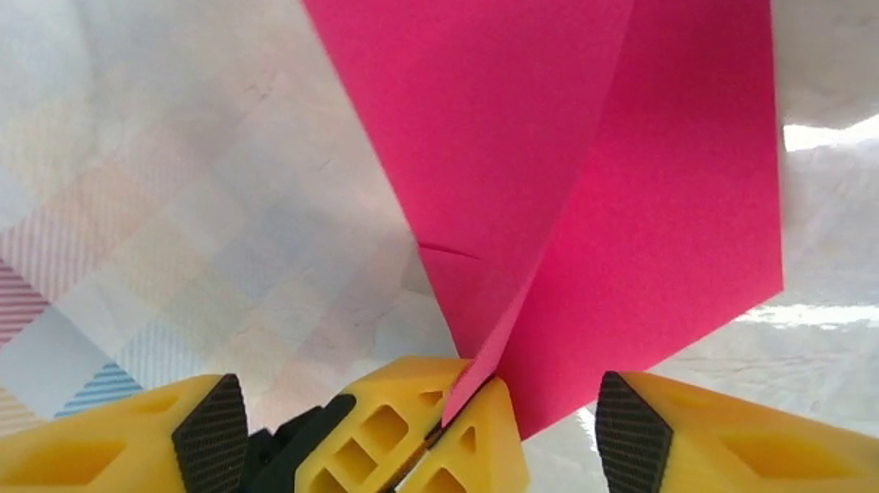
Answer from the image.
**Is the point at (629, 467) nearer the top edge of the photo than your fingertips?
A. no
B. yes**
A

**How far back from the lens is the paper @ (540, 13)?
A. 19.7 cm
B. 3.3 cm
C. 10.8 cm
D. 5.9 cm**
C

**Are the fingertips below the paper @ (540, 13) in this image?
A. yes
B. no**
A

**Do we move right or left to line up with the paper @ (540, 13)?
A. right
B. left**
A

